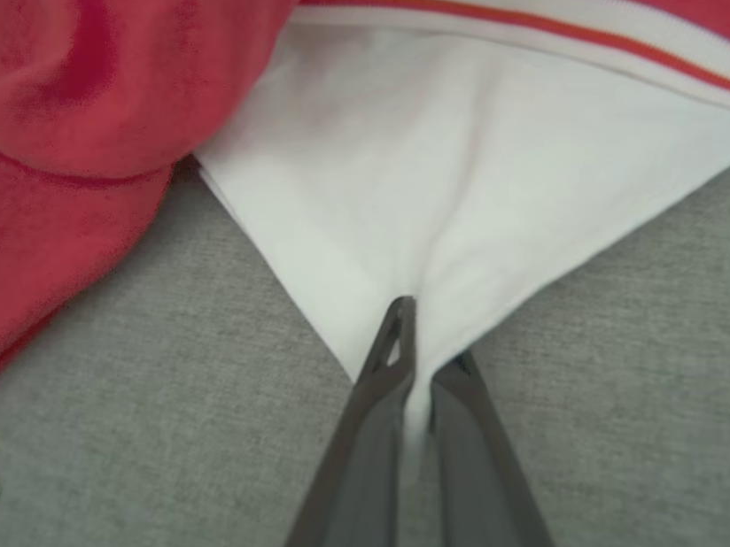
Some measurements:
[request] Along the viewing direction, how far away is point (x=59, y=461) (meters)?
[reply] The depth of point (x=59, y=461) is 0.12 meters.
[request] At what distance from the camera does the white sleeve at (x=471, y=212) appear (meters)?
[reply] From where the picture was taken, the white sleeve at (x=471, y=212) is about 0.10 meters away.
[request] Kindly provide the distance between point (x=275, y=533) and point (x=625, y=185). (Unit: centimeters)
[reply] A string stretched from point (x=275, y=533) to point (x=625, y=185) would measure 11 centimeters.
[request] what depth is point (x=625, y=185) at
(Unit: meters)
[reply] The camera is separated from point (x=625, y=185) by 0.10 meters.
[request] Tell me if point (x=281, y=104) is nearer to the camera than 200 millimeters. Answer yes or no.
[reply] Yes.
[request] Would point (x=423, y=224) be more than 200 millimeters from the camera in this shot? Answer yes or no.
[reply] No.
